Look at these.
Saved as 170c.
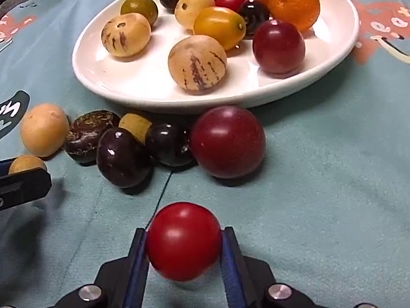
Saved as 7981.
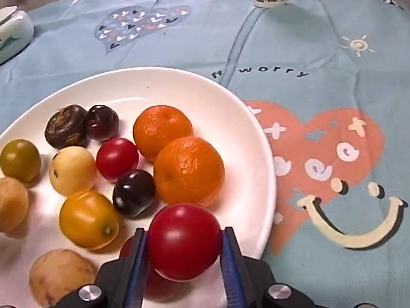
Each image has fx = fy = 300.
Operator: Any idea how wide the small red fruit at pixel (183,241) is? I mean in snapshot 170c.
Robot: I'd estimate 2.9 centimeters.
